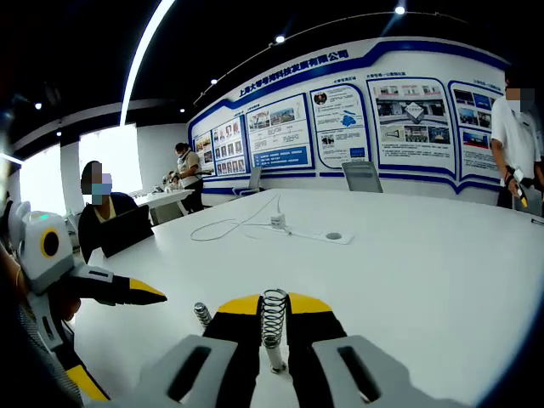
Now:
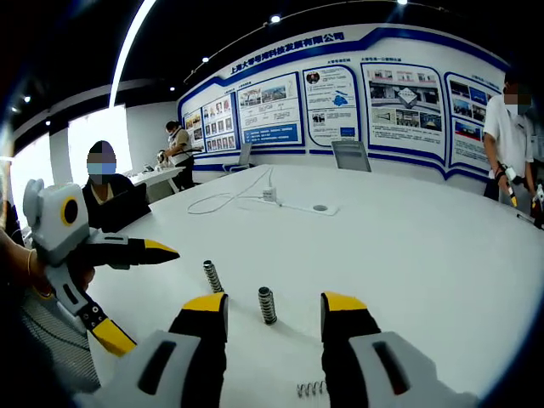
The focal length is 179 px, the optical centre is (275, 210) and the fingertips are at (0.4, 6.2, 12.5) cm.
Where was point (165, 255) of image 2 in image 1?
[151, 297]
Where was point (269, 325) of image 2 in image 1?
[278, 374]
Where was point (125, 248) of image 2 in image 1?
[109, 286]
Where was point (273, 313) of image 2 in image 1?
[280, 359]
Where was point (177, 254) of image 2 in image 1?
[164, 297]
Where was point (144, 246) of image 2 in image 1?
[129, 286]
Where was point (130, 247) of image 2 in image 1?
[114, 286]
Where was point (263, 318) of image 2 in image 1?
[270, 364]
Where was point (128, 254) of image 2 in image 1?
[113, 293]
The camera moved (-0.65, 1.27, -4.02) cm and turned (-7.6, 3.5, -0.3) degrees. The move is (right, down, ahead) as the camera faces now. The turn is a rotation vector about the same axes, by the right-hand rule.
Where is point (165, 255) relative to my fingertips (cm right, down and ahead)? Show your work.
Same point in image 1: (151, 297)
Lens distortion: too large to triangulate
Depth by eye ≈ 18.3 cm
Right of the camera ≈ -13.4 cm
Down from the camera ≈ 5.5 cm
From the fingertips = (right, down, depth) − fingertips = (-13.4, 5.5, 18.3) − (0.4, 6.2, 12.5) = (-13.8, -0.7, 5.8) cm
Is that point where the fingertips would close? no
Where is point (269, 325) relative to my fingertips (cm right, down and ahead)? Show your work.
Same point in image 1: (278, 374)
Lens distortion: too large to triangulate
Depth by eye ≈ 17.9 cm
Right of the camera ≈ -0.6 cm
Down from the camera ≈ 13.6 cm
From the fingertips = (right, down, depth) − fingertips = (-0.6, 13.6, 17.9) − (0.4, 6.2, 12.5) = (-1.0, 7.4, 5.4) cm
Is that point where the fingertips would close? no
